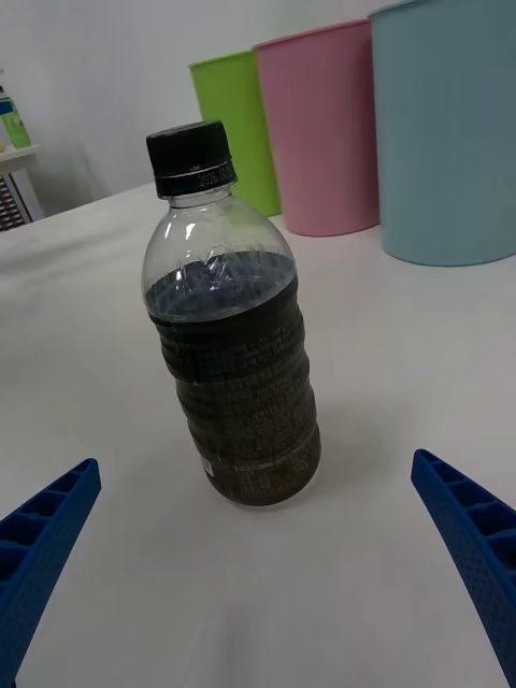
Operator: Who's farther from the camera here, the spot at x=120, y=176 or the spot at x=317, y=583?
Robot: the spot at x=120, y=176
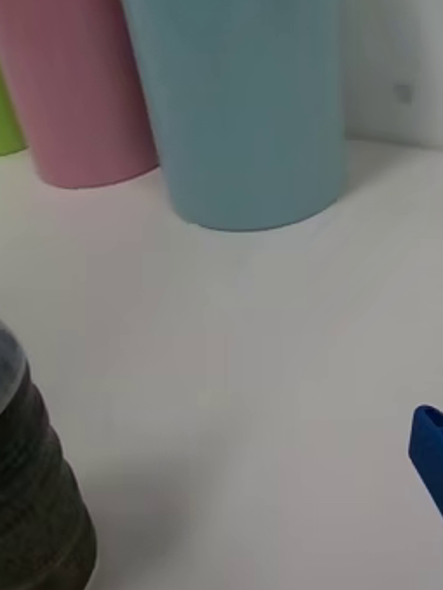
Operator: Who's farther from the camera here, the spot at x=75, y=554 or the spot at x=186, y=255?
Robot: the spot at x=186, y=255
